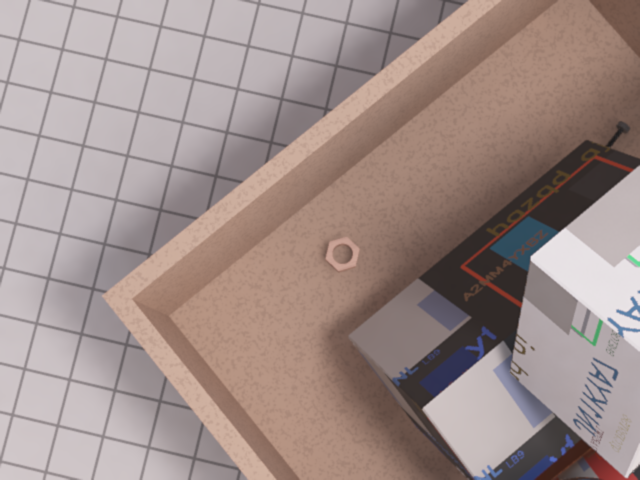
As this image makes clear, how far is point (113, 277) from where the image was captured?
633 mm

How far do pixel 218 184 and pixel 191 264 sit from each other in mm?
104

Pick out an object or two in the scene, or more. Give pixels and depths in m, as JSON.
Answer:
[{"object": "nut", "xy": [342, 243], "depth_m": 0.623}]

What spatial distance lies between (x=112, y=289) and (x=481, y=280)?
167mm

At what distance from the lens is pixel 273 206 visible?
22.27 inches

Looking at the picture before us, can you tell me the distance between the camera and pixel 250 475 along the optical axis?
19.74 inches

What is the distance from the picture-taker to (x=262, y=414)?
621 millimetres

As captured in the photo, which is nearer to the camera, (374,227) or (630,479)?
(630,479)

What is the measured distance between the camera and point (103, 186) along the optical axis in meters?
0.640

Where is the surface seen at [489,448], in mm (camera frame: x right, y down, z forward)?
(73, 90, 514)

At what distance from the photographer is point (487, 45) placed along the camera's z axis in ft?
1.991

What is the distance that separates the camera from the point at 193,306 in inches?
24.72

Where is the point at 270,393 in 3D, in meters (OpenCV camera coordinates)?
(-0.026, 0.080, 0.622)

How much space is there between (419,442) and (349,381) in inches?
1.88

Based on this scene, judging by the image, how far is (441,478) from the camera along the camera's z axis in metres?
0.615

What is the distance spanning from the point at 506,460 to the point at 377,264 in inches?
5.79

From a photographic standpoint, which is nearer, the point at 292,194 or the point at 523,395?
the point at 523,395
